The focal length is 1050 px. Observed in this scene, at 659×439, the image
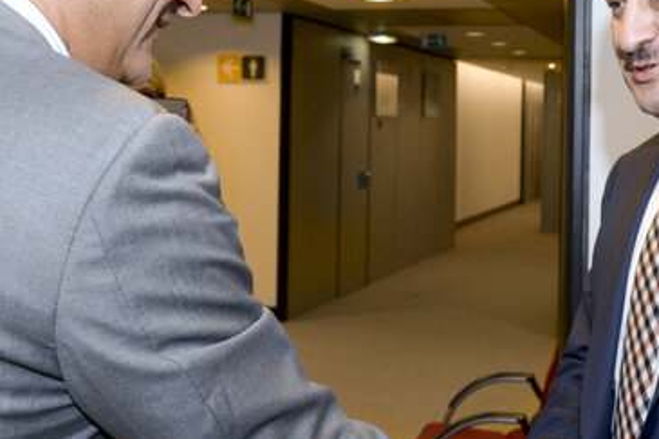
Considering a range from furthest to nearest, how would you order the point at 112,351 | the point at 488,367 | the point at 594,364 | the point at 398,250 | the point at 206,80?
the point at 398,250
the point at 206,80
the point at 488,367
the point at 594,364
the point at 112,351

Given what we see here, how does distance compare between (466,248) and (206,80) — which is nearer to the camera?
(206,80)

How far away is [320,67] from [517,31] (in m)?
2.43

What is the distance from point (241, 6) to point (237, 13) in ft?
0.22

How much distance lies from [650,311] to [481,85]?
56.7 feet

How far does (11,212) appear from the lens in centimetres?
97

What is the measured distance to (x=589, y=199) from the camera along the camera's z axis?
2.70m

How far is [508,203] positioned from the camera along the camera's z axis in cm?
2167

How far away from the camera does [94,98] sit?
1028mm

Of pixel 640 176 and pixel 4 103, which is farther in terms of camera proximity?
pixel 640 176

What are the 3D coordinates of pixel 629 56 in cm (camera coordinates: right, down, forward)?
(49, -27, 172)

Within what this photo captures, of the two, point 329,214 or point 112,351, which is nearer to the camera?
point 112,351

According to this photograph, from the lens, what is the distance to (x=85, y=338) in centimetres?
99

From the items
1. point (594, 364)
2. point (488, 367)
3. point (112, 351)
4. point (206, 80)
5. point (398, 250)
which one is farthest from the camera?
point (398, 250)

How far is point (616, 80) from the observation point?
2.66 meters

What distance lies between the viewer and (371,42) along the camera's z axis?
1181 cm

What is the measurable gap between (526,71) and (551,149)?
6.73 ft

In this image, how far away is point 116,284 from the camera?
3.24 ft

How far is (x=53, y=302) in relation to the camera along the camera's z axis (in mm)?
982

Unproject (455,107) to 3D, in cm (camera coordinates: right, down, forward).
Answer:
(190, -169, 1578)

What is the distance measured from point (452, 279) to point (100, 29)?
429 inches

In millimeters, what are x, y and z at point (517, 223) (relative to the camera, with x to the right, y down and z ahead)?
(3329, 57, 18727)

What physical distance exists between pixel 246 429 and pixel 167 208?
0.26 m
